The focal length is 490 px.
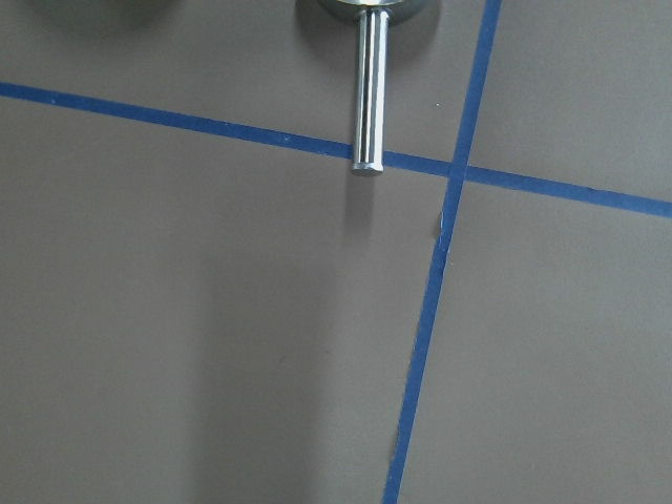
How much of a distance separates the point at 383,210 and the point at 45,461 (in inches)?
12.09

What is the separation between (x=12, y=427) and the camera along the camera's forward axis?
356 mm

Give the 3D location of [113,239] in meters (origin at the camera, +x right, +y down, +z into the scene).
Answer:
(-0.159, -0.007, 0.345)

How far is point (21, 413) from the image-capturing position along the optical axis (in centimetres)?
35.5

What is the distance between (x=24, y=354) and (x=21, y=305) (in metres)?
0.04

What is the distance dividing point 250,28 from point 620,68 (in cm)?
24.8

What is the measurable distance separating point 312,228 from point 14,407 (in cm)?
25.7

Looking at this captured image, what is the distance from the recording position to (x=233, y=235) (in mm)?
339

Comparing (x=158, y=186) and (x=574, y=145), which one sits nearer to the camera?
(x=574, y=145)

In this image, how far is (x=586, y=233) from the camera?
1.058ft

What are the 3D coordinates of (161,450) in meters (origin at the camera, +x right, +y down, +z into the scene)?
(-0.126, 0.144, 0.348)

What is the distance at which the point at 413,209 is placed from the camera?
33.0 centimetres

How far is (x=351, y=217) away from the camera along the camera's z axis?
333 millimetres

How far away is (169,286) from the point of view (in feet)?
1.13

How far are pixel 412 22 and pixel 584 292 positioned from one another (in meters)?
0.21

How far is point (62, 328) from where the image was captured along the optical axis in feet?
1.15

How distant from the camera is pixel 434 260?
330mm

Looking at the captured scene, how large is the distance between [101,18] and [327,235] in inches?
8.68

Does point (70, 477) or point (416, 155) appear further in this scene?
point (70, 477)

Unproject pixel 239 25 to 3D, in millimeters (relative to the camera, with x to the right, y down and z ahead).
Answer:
(-67, -154, 333)
